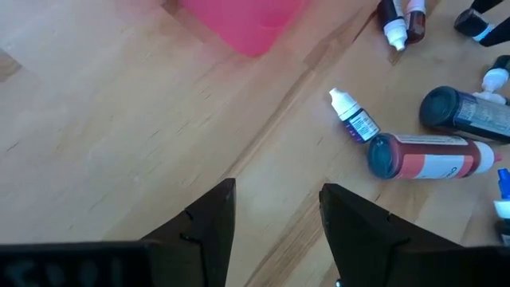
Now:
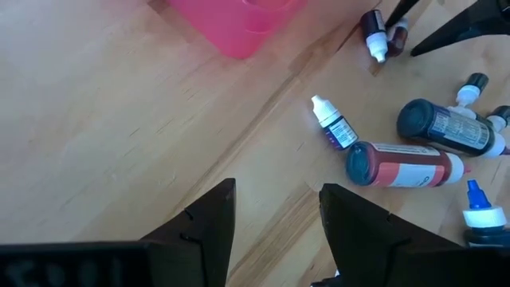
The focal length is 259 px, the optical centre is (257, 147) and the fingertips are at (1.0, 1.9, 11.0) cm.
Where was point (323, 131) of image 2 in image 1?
[343, 125]
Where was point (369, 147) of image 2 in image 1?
[391, 139]
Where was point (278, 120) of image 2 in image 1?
[296, 116]
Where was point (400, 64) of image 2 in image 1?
[421, 51]
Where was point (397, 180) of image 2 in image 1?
[422, 172]
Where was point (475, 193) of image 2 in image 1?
[506, 182]
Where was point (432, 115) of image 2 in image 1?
[457, 103]
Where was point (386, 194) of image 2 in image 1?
[410, 187]
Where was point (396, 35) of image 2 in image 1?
[415, 21]
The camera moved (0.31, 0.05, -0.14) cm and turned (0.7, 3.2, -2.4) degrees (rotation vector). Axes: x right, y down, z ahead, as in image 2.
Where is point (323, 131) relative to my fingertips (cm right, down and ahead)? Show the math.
Same point in image 1: (343, 125)
Lens distortion: small
Corrected for the turn = (343, 125) rotated by (-0.7, -3.2, 2.4) degrees = (328, 132)
Parallax in x = 328 − 323 = 5 px, too small to triangulate
Estimated depth ≈ 21.1 cm
Right of the camera = (x − centre x) × depth / focal length = (323 − 257) × 21.1 / 259 = 5.4 cm
Down from the camera = (y − centre y) × depth / focal length = (131 − 147) × 21.1 / 259 = -1.3 cm
From the fingertips = (right, down, depth) − fingertips = (5.4, -1.3, 21.1) − (1.0, 1.9, 11.0) = (4.4, -3.2, 10.1) cm
Between the fingers? no
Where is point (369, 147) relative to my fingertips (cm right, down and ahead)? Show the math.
Same point in image 1: (391, 139)
Lens distortion: small
Corrected for the turn = (391, 139) rotated by (-0.7, -3.2, 2.4) degrees = (373, 148)
Parallax in x = 373 − 369 = 4 px, too small to triangulate
Estimated depth ≈ 18.5 cm
Right of the camera = (x − centre x) × depth / focal length = (369 − 257) × 18.5 / 259 = 8.0 cm
Down from the camera = (y − centre y) × depth / focal length = (147 − 147) × 18.5 / 259 = 0.0 cm
From the fingertips = (right, down, depth) − fingertips = (8.0, 0.0, 18.5) − (1.0, 1.9, 11.0) = (7.0, -1.9, 7.5) cm
Between the fingers? no
